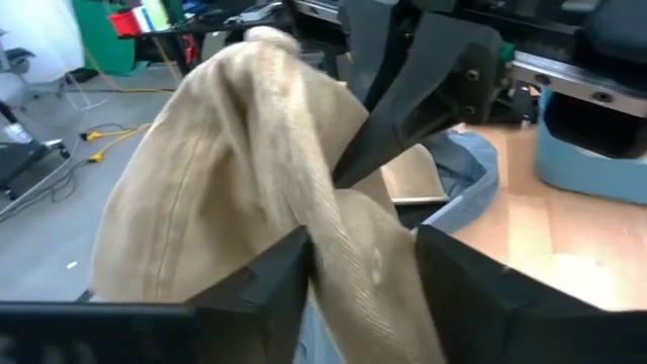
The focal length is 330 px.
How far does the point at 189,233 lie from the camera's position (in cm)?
13.0

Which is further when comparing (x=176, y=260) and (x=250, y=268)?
(x=176, y=260)

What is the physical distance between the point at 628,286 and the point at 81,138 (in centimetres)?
368.5

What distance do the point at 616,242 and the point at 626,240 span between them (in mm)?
12

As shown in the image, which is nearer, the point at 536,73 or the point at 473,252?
the point at 473,252

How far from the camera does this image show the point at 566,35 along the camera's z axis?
0.122 meters

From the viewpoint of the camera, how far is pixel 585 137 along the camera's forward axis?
0.140 m

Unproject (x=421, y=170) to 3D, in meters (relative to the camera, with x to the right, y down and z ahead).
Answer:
(0.147, -0.023, 0.507)

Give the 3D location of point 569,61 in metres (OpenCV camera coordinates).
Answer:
(0.095, -0.049, 0.127)

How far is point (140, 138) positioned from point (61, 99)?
193.5 centimetres

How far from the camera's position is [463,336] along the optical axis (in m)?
0.074

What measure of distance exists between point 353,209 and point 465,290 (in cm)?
4.7

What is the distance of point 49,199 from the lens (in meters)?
2.251

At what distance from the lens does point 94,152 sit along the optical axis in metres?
2.690

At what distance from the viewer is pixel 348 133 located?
13.5cm

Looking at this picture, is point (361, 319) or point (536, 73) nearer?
point (361, 319)

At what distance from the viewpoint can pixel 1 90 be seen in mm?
3245

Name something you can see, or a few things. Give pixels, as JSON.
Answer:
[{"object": "hat", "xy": [253, 152]}]
